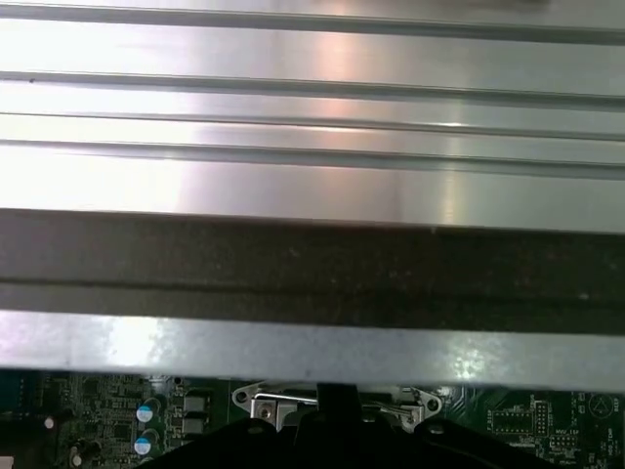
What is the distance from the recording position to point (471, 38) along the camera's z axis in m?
0.222

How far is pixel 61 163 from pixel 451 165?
225mm

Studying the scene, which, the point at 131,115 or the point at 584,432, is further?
the point at 131,115

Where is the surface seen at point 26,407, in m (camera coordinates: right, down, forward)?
(-0.138, 0.082, 0.185)

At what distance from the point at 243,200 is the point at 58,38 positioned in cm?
14.3

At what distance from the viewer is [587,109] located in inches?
8.73

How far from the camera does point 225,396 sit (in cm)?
19.0

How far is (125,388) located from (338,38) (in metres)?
0.220

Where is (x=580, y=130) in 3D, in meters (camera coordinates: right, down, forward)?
(0.155, -0.063, 0.221)

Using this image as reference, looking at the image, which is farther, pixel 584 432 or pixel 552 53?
pixel 552 53

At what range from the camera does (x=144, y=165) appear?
22.1 cm

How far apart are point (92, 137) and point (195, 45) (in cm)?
8.0

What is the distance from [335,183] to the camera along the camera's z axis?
8.76 inches

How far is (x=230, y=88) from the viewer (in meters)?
0.224

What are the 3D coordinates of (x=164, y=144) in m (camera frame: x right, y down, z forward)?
(-0.085, -0.055, 0.222)

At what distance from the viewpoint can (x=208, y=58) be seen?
22.2cm

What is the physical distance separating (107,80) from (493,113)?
225 mm

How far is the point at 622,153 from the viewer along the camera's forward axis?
221mm

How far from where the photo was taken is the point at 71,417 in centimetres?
18.8

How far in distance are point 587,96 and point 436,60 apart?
3.55 inches
